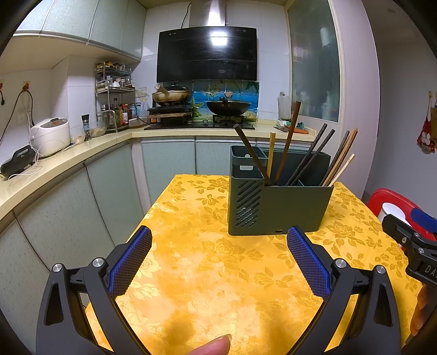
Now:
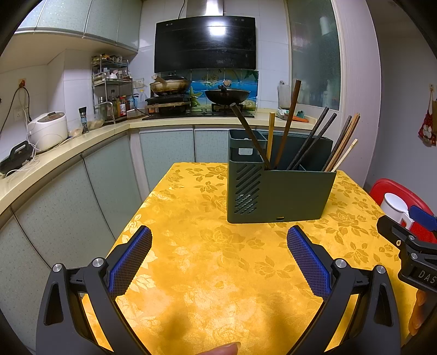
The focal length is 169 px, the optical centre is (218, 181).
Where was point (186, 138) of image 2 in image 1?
[187, 149]
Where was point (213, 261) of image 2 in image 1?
[215, 272]
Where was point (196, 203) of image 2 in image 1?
[198, 215]
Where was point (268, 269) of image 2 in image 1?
[267, 279]
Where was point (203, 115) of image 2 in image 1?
[204, 126]
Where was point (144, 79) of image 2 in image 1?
[147, 88]
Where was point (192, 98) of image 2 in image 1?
[194, 108]
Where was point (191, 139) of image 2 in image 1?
[193, 150]
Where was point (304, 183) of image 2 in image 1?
[302, 198]
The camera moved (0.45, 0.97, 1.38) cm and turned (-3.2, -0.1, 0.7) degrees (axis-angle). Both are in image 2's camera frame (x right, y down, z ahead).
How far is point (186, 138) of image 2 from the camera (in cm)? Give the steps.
Match in image 1: (187, 149)
Lens distortion: small
Without the rotation = (187, 149) rotated by (3.2, 0.1, -0.7) degrees = (186, 140)
Parallax in y = 140 - 138 = 2 px, too small to triangulate
Depth by eye ~ 97.0 cm
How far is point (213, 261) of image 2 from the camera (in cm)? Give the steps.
Match in image 1: (215, 272)
Lens distortion: too large to triangulate
Depth by eye ~ 23.6 cm
